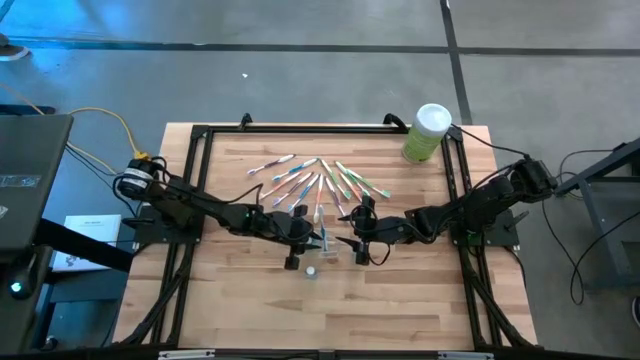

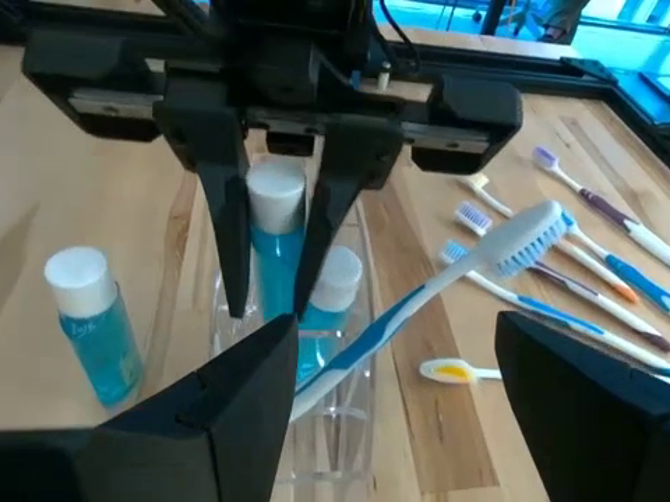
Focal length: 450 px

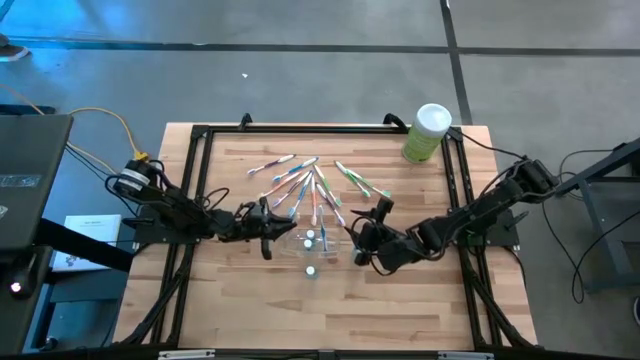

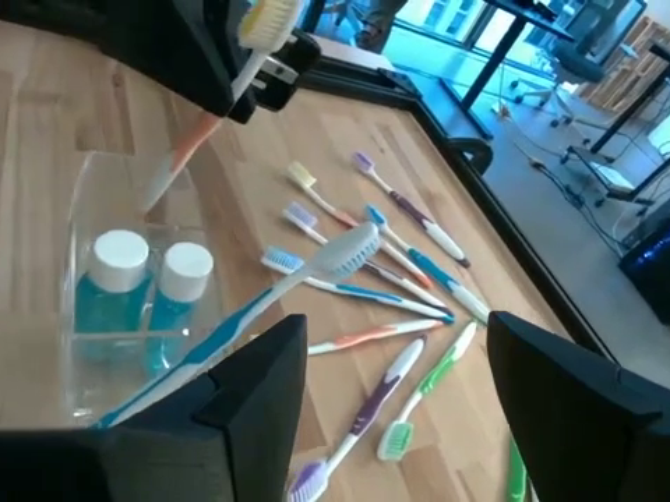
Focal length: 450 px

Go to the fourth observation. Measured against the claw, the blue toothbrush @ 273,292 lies left.
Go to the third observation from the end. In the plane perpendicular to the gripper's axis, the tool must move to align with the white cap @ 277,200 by 0.042 metres to the left and 0.015 metres up.
